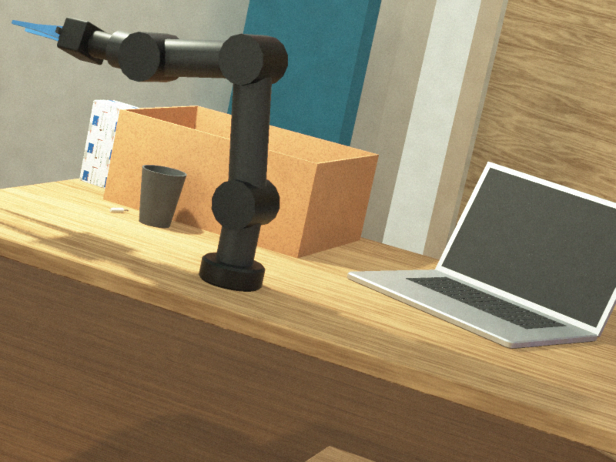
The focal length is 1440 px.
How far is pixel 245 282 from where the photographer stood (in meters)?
2.193

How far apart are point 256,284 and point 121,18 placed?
11.325ft

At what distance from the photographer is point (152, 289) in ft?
6.973

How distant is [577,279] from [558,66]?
383.4 cm

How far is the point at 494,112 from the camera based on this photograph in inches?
253.96

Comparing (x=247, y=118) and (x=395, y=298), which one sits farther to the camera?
(x=395, y=298)

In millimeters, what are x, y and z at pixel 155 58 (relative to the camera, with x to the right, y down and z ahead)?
(-233, -262, 2196)

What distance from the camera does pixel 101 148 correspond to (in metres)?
2.746

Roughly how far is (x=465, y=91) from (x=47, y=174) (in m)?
1.617

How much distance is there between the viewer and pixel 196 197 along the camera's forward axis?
8.437 feet

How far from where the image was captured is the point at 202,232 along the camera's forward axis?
2.554 metres

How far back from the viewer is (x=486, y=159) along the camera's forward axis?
6.478 metres

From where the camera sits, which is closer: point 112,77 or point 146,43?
point 146,43

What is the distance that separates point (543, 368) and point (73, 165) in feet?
12.045

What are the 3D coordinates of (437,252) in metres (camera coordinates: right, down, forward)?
(0.508, 0.083, 5.647)

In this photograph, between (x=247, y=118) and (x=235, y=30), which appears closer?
(x=247, y=118)

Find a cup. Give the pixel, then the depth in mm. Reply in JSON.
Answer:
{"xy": [159, 195], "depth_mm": 2493}

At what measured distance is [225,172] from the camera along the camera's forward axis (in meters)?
2.543
